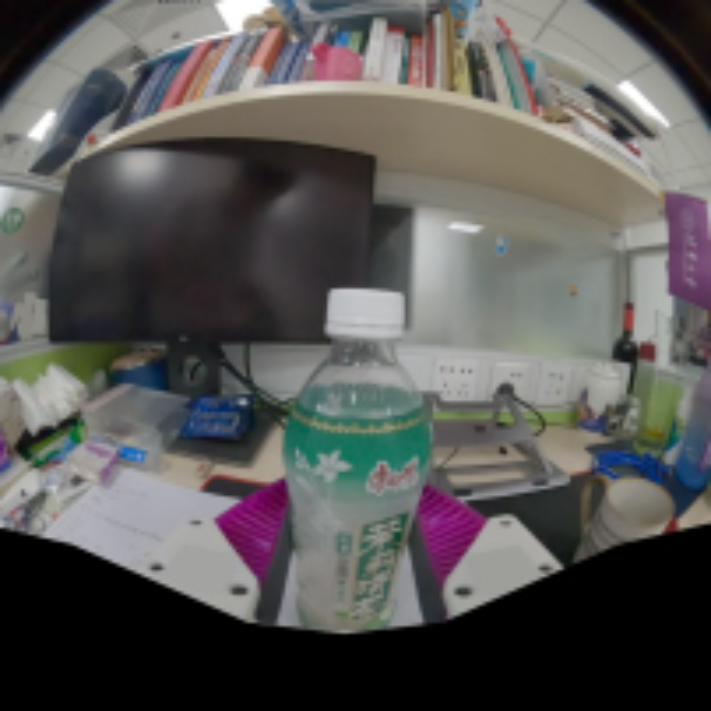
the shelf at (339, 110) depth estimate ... 30.0 cm
